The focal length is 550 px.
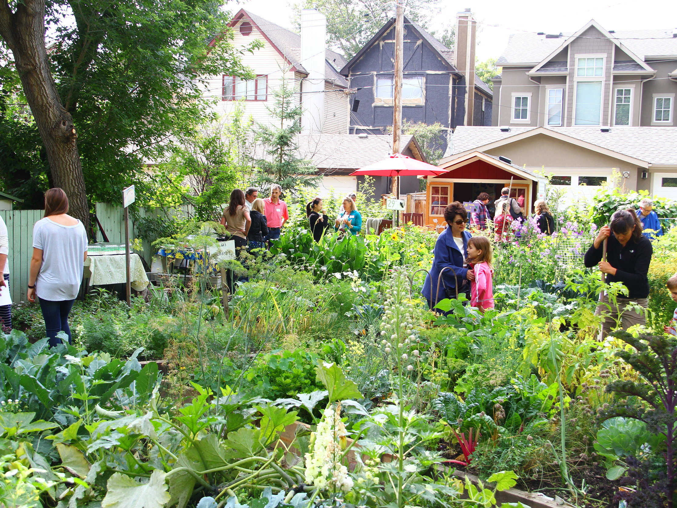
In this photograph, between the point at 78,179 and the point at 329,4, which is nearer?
the point at 78,179

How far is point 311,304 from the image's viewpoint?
15.8 ft

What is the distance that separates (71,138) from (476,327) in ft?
19.4

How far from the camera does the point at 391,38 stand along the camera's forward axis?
2948 cm

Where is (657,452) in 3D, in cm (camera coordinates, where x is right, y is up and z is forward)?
(107, -66, 189)

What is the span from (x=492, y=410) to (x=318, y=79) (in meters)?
23.7

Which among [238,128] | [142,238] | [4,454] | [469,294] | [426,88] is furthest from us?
[426,88]

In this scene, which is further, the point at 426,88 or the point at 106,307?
the point at 426,88

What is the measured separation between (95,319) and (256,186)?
11331mm

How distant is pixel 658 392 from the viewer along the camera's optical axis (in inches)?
74.4

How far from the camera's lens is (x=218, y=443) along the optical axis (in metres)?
1.62

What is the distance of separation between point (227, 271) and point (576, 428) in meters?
5.00

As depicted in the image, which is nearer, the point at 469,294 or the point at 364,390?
the point at 364,390

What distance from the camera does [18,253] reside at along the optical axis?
7352 millimetres

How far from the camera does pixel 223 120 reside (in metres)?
19.1

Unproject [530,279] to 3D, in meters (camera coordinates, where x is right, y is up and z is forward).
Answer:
(2.14, -0.29, 6.27)

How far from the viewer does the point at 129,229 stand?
339 inches

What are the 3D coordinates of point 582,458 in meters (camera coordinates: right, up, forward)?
(1.10, -0.92, 2.53)

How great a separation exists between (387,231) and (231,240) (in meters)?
2.76

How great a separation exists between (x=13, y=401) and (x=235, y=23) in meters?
25.1

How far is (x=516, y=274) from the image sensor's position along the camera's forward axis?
6.28 m

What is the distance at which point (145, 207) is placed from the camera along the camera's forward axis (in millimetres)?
9479

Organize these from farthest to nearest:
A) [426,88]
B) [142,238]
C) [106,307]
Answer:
1. [426,88]
2. [142,238]
3. [106,307]
